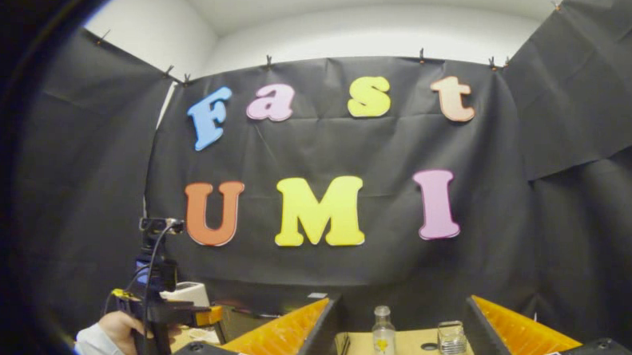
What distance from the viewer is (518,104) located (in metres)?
0.874

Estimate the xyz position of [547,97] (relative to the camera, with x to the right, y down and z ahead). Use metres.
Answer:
(0.854, -0.404, 0.649)

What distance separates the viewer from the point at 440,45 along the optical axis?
144.7 cm

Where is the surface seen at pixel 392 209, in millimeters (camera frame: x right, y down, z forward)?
(290, 138, 931)

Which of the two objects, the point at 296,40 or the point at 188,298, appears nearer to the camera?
the point at 188,298

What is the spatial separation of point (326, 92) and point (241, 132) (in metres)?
0.442

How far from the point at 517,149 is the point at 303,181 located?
0.945m

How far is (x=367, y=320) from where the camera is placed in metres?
0.831

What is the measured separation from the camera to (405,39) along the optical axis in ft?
4.953

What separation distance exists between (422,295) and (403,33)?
1.895 metres

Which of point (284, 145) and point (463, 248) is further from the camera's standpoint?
point (284, 145)

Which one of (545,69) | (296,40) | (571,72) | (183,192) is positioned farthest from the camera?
(296,40)

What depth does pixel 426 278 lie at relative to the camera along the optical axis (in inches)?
32.59

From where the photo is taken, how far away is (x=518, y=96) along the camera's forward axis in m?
0.868

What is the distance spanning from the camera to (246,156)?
3.667 ft

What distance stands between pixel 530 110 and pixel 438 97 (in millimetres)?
435

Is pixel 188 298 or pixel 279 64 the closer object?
pixel 188 298

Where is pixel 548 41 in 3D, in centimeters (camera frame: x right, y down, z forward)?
(84.6, -69.9, 57.2)

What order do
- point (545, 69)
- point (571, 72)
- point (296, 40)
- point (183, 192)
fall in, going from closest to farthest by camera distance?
point (571, 72), point (545, 69), point (183, 192), point (296, 40)

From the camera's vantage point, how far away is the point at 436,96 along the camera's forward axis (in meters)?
1.034

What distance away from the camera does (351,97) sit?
1.112m

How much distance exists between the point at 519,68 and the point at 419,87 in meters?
0.524

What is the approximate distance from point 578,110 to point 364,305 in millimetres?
1147
